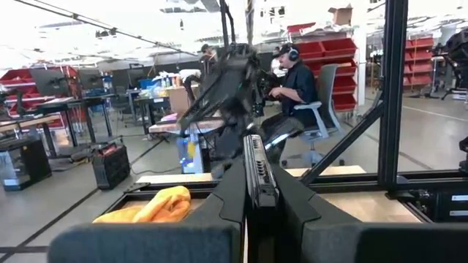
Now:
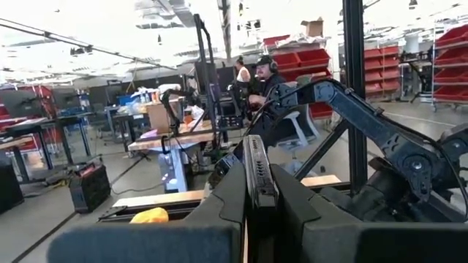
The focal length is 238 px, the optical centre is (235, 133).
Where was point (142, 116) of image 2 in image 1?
[162, 100]
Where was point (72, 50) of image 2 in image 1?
[97, 32]
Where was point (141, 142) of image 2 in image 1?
[161, 124]
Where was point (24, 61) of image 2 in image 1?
[53, 42]
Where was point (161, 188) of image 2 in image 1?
[178, 171]
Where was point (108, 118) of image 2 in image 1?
[129, 101]
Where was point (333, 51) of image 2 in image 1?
[361, 41]
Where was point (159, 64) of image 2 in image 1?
[180, 49]
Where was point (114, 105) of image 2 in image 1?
[135, 88]
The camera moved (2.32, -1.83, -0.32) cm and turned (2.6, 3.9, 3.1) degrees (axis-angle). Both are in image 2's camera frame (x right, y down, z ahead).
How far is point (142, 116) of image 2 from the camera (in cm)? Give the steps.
In image 1: (162, 100)
Lens distortion: small
Corrected for the turn = (162, 100) rotated by (-2.6, -3.9, -3.1) degrees = (143, 115)
Disparity in x = 143 − 142 = 1 px, too small to triangulate
Depth ≈ 422.1 cm
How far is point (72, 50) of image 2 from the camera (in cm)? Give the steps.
In image 1: (97, 32)
Lens distortion: small
Corrected for the turn = (97, 32) rotated by (-2.6, -3.9, -3.1) degrees = (72, 49)
Disparity in y = 49 − 50 = -1 px, too small to triangulate
Depth ≈ 439.0 cm
